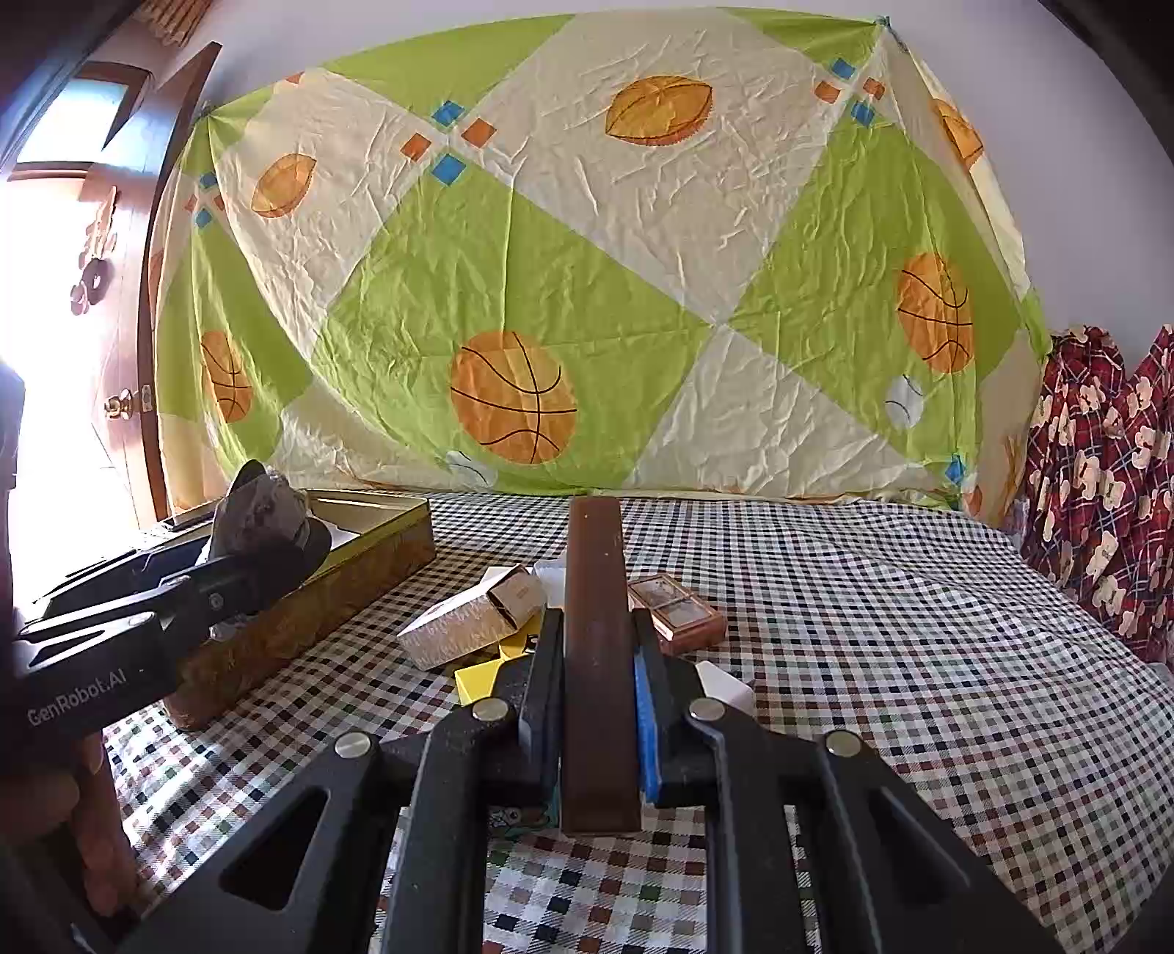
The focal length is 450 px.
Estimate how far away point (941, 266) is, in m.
0.388
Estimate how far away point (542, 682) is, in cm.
8.7
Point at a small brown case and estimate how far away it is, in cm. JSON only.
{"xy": [687, 624], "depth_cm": 25.4}
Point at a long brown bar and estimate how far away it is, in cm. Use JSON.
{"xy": [601, 763], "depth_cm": 8.0}
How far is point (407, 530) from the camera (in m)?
0.346
